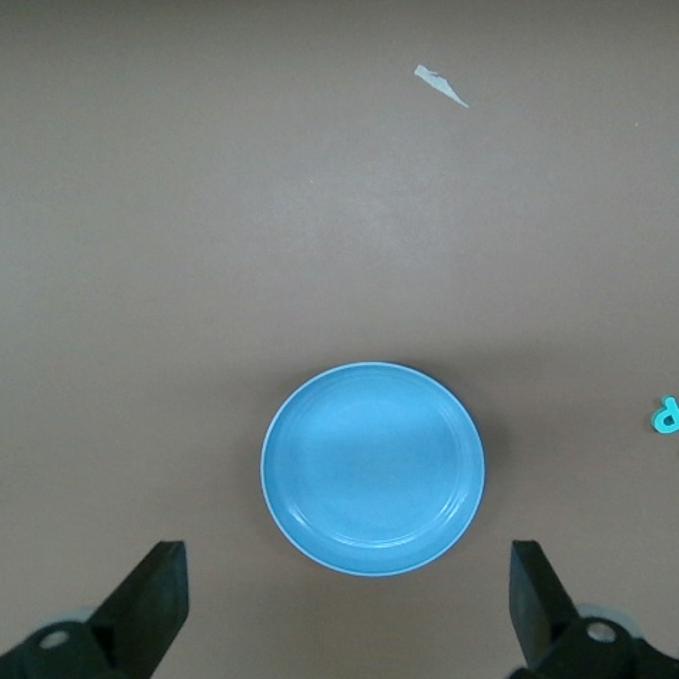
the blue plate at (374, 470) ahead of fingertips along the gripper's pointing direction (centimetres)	33.2
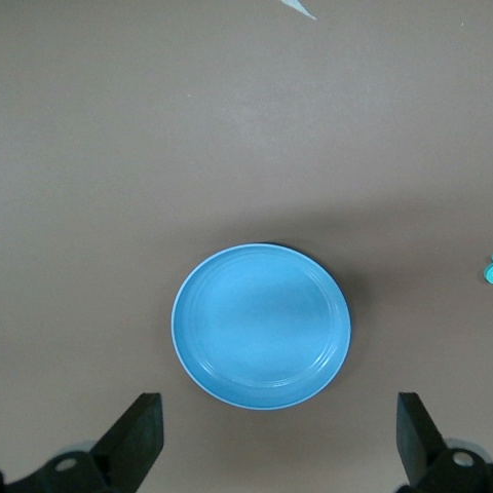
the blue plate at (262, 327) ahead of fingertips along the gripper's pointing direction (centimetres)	28.9
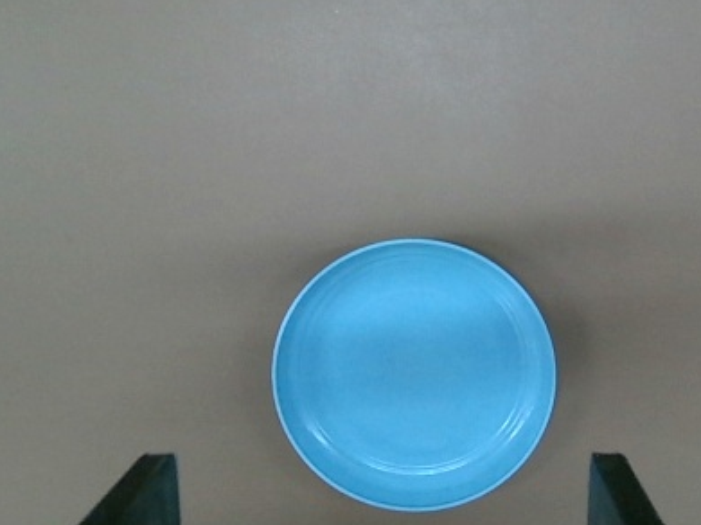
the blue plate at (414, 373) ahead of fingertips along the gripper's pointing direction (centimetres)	33.1
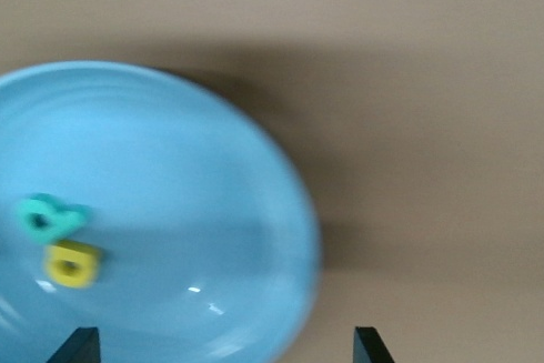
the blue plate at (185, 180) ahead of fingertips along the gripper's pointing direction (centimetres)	5.6
